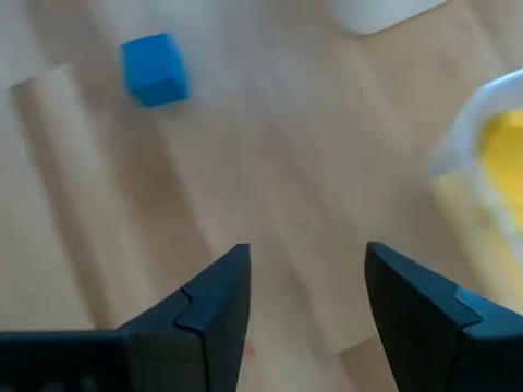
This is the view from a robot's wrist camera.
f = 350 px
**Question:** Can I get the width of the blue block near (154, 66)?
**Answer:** 3.5 centimetres

